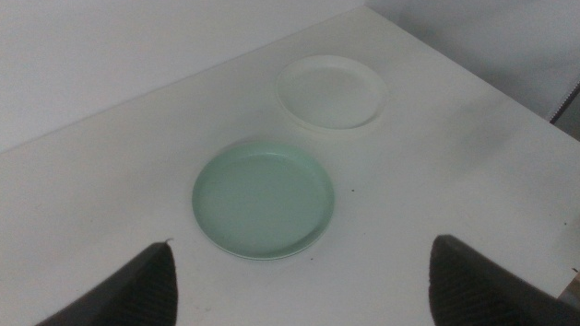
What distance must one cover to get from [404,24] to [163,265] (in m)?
1.034

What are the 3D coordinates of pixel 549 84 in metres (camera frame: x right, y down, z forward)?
(0.482, -0.147, 0.777)

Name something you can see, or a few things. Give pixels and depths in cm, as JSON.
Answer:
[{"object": "green bowl", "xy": [262, 200], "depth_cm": 55.5}, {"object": "white bowl", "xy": [330, 91], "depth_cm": 70.5}]

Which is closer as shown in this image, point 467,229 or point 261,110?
point 467,229

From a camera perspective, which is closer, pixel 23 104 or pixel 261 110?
pixel 23 104

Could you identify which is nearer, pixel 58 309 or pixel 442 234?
pixel 58 309

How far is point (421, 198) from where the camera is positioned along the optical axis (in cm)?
57.4

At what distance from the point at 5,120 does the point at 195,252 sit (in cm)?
32.0

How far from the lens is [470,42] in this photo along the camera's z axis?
0.886m

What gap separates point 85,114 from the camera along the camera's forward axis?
25.15 inches

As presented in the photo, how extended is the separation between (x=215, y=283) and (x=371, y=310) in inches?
7.12

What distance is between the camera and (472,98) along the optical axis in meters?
0.713

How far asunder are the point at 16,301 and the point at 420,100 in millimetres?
629

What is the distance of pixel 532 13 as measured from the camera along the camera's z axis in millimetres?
751

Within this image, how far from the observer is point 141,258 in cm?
10.3

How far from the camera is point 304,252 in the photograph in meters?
0.513

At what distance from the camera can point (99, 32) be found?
1.870 ft

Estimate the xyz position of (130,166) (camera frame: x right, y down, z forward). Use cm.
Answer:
(-22.4, 0.5, 58.9)
